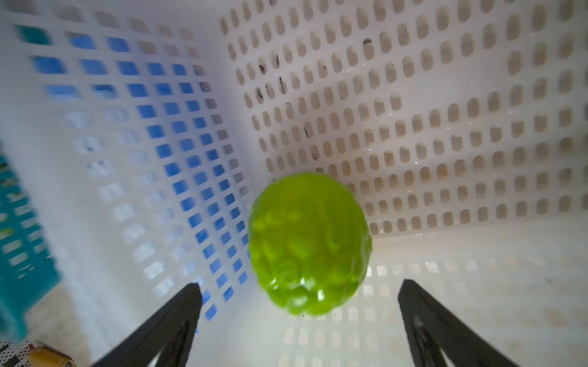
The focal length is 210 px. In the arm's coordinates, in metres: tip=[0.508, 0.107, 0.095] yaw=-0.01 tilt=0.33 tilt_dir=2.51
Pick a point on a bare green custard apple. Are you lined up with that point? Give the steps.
Bare green custard apple: pixel (307, 244)
Spot straight below the gripper: (301, 286)
Error right in the picture ≈ 0.002 m
Error up in the picture ≈ 0.019 m
Picture right, in the arm's axes = (cos(yaw), sin(yaw)) = (cos(-0.01), sin(-0.01)) = (1.000, -0.010)
Picture up, in the arm's axes = (-sin(yaw), cos(yaw)) = (0.010, 1.000)
Move = error right × picture right + error up × picture up = 0.002 × (1.000, -0.010) + 0.019 × (0.010, 1.000) = (0.002, 0.019) m
New position = tip + move = (0.508, 0.107) + (0.002, 0.019) = (0.510, 0.126) m
Length of the move = √(0.002² + 0.019²) = 0.019 m
Lined up (within 0.02 m)? 0.019 < 0.02, so yes
